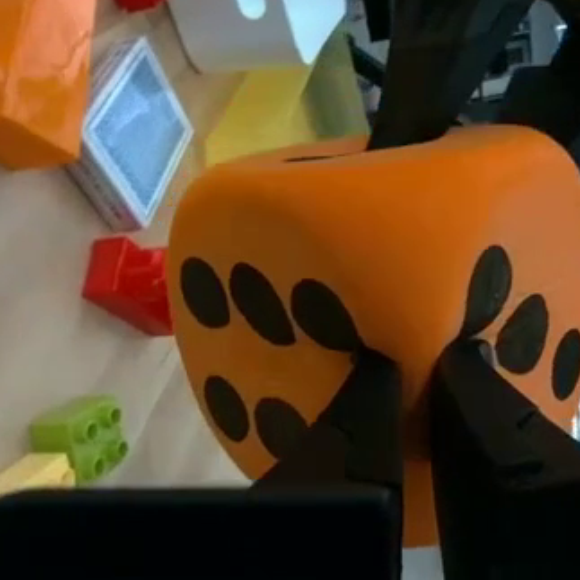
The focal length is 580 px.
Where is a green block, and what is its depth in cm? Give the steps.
Location: (76, 430)
Opposite edges: (63, 404), (99, 476)
Apparent span = √((99 − 63)² + (476 − 404)²) = 80 px
Real span ≈ 3.5 cm
Depth = focal length × real span / apparent span = 580 × 3.5 / 80 = 25.4 cm
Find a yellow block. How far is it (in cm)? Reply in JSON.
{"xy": [43, 471], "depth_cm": 22.4}
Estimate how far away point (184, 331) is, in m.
0.148
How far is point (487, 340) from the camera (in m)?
0.118
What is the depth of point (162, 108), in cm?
33.5
